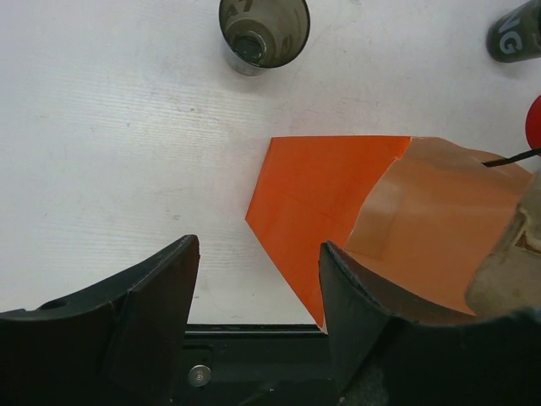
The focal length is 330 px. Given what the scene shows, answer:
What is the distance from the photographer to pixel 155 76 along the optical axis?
37.9 centimetres

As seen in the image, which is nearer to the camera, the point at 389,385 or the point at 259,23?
the point at 389,385

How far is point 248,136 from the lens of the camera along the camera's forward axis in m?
0.41

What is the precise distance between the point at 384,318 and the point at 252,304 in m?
0.40

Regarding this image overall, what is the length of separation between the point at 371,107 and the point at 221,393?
17.23 inches

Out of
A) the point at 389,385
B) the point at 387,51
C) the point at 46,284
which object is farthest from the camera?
the point at 387,51

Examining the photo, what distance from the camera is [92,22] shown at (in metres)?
0.36

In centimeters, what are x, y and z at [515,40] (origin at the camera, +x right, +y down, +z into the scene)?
(32.4, -21.9, 43.2)

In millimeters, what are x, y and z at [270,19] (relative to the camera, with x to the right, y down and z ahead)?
(3, -212, 375)

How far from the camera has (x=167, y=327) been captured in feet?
0.35

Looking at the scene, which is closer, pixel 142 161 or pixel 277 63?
pixel 277 63

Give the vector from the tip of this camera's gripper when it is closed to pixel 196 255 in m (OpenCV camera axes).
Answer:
(-0.027, 0.004, -0.003)

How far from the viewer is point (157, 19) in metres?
0.37

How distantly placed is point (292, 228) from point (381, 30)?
0.33 m

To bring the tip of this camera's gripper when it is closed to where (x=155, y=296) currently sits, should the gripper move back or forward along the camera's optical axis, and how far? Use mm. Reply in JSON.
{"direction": "back", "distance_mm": 54}

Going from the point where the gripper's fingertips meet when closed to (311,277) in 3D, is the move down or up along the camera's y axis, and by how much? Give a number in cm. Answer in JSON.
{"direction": "down", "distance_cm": 2.8}

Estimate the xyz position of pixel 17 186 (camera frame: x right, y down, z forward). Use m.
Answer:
(-0.276, -0.023, 0.361)

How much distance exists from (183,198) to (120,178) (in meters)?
0.07

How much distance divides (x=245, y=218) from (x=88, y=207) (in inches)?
7.24

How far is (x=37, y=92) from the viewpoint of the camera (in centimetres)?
35.4

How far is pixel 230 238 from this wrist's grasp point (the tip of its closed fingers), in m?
0.28

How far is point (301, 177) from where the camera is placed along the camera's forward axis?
282 mm

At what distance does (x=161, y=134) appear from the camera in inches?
15.34

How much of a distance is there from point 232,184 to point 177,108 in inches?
4.38

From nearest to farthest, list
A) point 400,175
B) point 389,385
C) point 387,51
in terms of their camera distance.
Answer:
point 389,385 < point 400,175 < point 387,51

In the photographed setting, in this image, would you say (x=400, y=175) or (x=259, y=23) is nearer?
(x=400, y=175)

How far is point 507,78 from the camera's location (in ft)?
1.62
